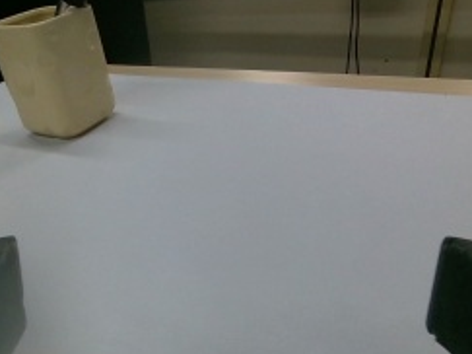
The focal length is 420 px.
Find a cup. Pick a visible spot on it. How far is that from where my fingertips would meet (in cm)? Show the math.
Where the fingertips would meet: pixel (219, 247), depth ≈ 11.2 cm
Cup: pixel (47, 47), depth ≈ 36.6 cm
Forward = object depth − fingertip depth = 36.6 − 11.2 = 25.4 cm
Right of the fingertips ≈ -12.9 cm
Down from the fingertips ≈ -15.9 cm
Total distance = √(forward² + right² + down²) = √(25.4² + (-12.9)² + (-15.9)²) = 32.6 cm
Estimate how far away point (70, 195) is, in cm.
32.7
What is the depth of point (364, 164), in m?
0.297
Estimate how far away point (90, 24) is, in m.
0.393
